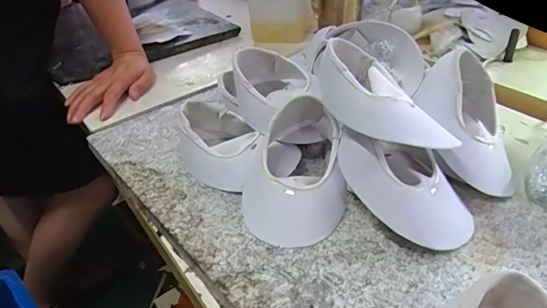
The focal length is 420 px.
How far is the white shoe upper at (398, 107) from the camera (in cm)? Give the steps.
Endpoints: (331, 38), (444, 148)
Physical size ≈ 15.0 cm
Apparent size = √((444 − 331)² + (148 − 38)²) = 158 px
Depth = focal length × physical size ÷ apparent size = 420 × 15.0 ÷ 158 = 39.9 cm
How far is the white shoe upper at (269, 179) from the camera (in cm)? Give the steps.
Endpoints: (298, 95), (297, 247)
Physical size ≈ 15.7 cm
Apparent size = √((298 − 297)² + (247 − 95)²) = 152 px
Depth = focal length × physical size ÷ apparent size = 420 × 15.7 ÷ 152 = 43.4 cm
